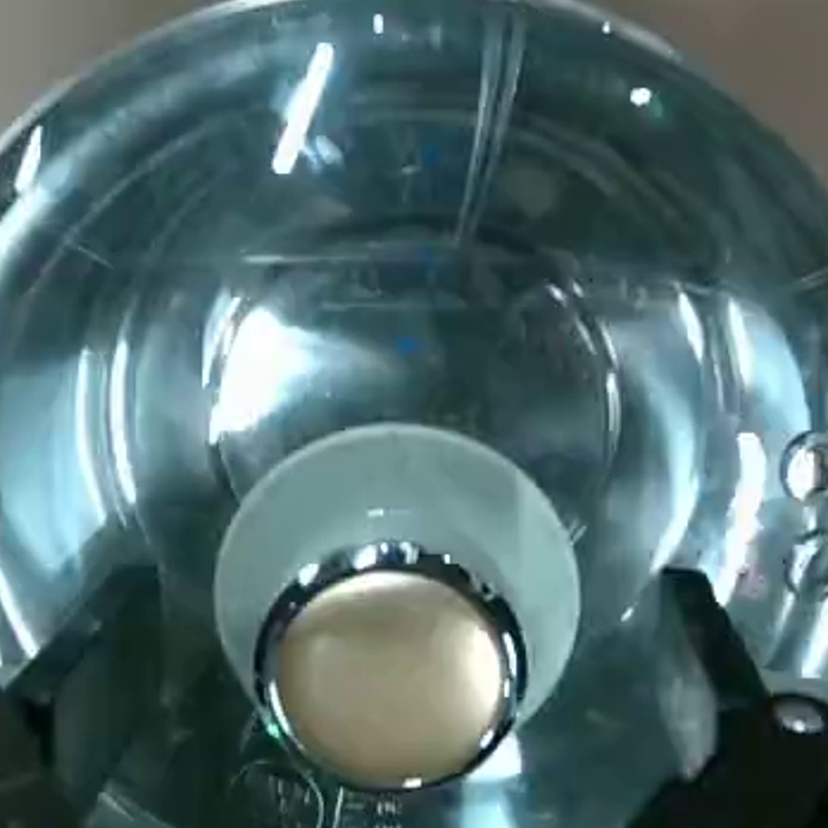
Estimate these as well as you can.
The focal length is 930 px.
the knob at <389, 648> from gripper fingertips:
2.4 centimeters
